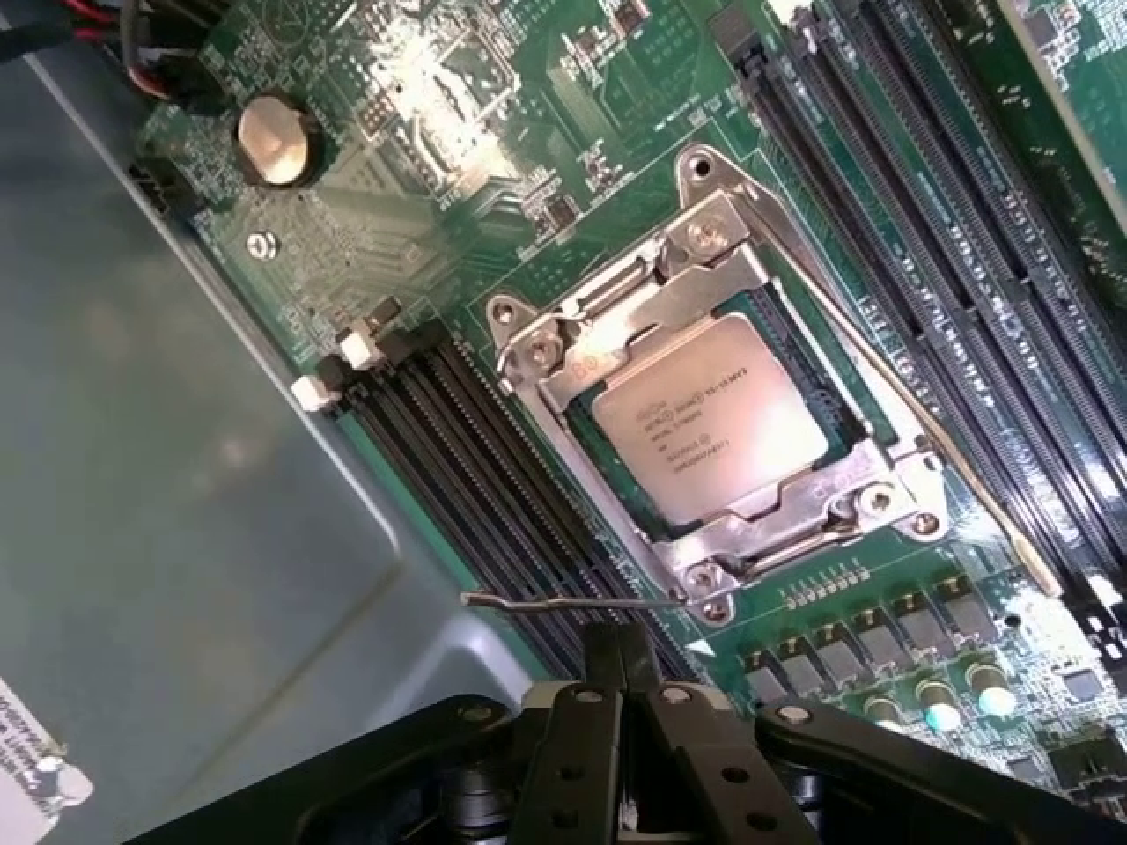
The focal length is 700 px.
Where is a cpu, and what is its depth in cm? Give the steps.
Location: (712, 425)
Opposite edges: (632, 473), (788, 373)
Span in pixels = √((788 - 632)² + (473 - 373)²) = 185 px
Physical span ≈ 4.3 cm
Depth = focal length · physical span / span in pixels = 700 · 4.3 / 185 = 16.3 cm
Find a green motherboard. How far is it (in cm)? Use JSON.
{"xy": [442, 139], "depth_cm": 16.0}
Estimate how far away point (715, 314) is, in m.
0.15
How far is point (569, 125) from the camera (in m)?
0.15
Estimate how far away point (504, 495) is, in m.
0.18
